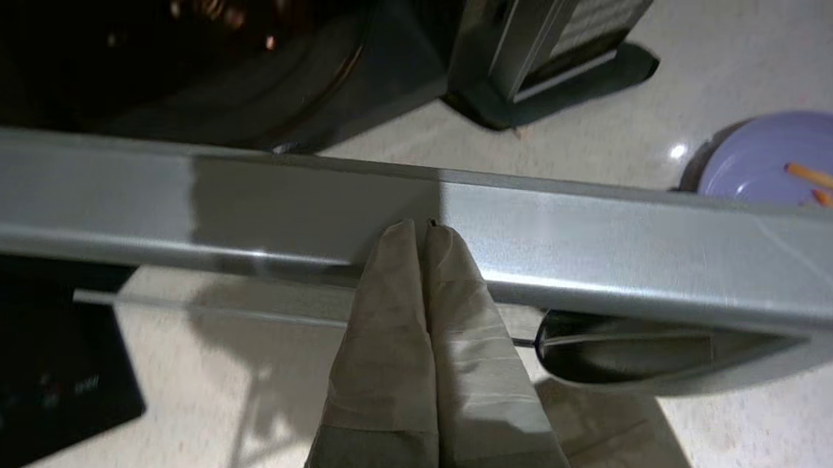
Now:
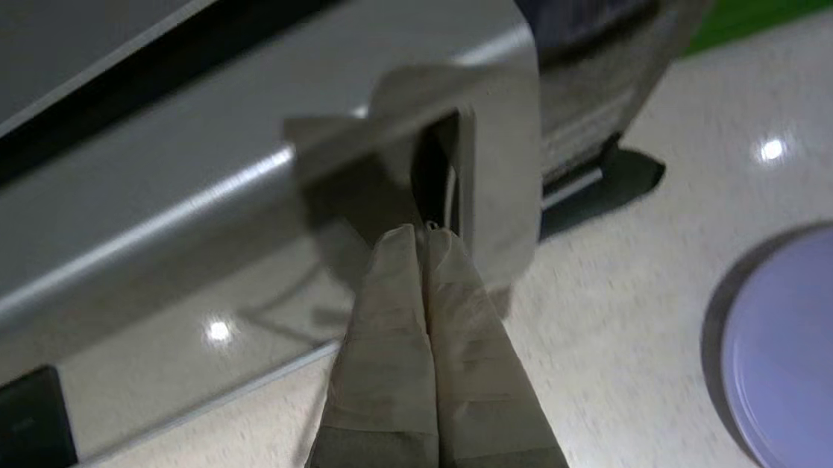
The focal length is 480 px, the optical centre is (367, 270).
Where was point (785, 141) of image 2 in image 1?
out of view
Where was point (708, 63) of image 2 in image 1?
out of view
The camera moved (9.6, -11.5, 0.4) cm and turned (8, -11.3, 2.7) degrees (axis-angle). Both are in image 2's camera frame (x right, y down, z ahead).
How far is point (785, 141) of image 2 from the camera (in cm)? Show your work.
Same point in image 1: out of view, so can't triangulate
Depth ≈ 33.5 cm
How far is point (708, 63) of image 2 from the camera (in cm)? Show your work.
Same point in image 1: out of view, so can't triangulate
Depth ≈ 35.8 cm
